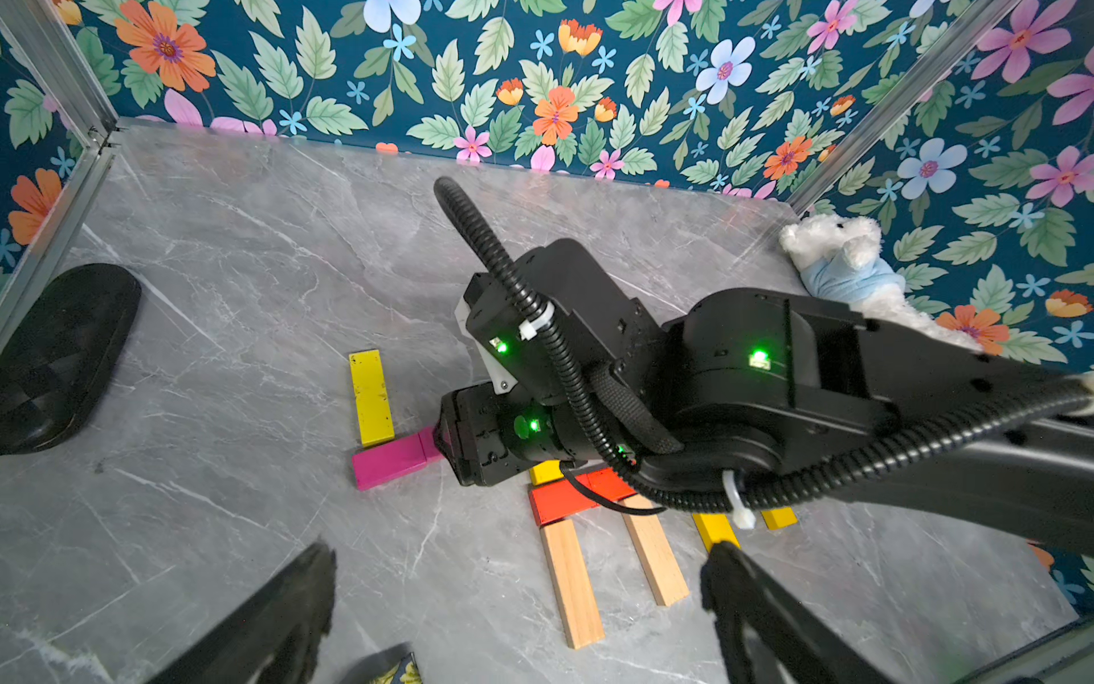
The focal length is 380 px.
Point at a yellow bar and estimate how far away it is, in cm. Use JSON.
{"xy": [366, 371], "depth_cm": 37.6}
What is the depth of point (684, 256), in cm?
62.3
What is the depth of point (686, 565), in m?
0.377
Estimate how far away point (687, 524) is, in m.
0.399
